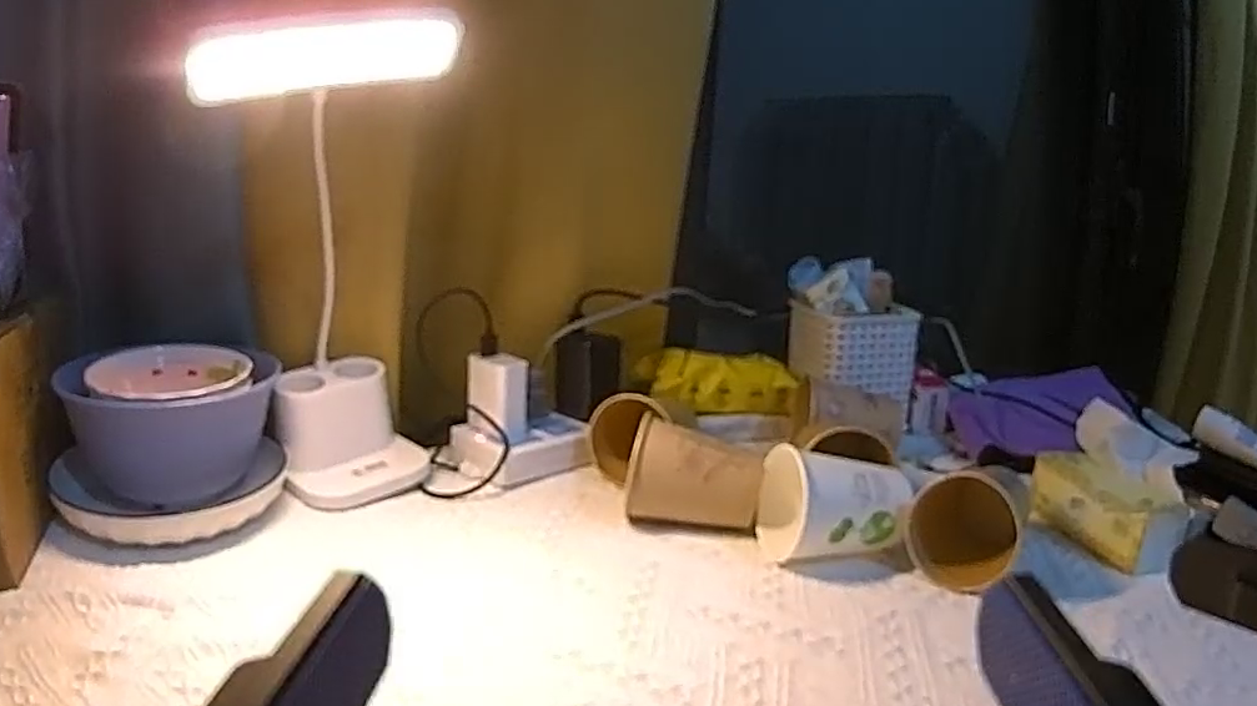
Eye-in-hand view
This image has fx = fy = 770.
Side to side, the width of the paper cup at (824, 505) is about 6 centimeters.
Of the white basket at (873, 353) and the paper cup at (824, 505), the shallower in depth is the paper cup.
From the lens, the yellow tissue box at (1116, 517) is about 45 centimeters away.
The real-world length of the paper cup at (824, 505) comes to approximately 9 centimeters.
